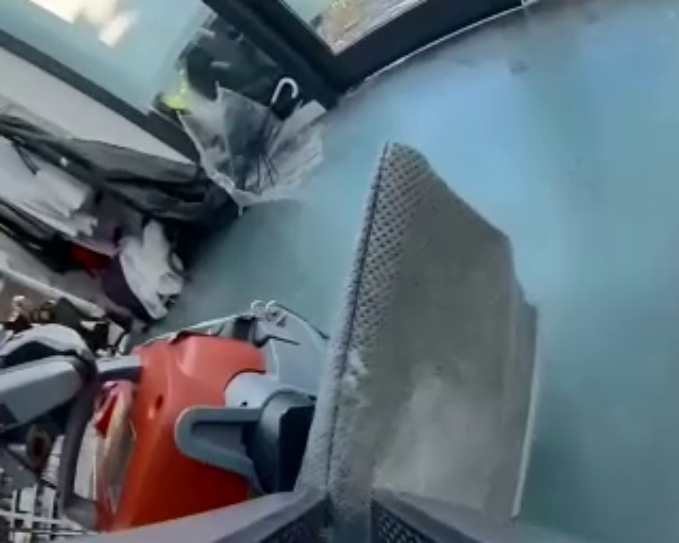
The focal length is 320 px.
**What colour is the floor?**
Blue-green

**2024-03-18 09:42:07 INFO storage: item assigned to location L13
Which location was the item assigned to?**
The item was assigned to location L13.

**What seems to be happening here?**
A gripper is holding a grey, textured piece of material above the floor.

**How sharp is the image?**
The image is rather soft and blurry, with smeared detail.

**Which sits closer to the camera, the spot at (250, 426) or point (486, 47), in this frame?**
The spot at (250, 426)

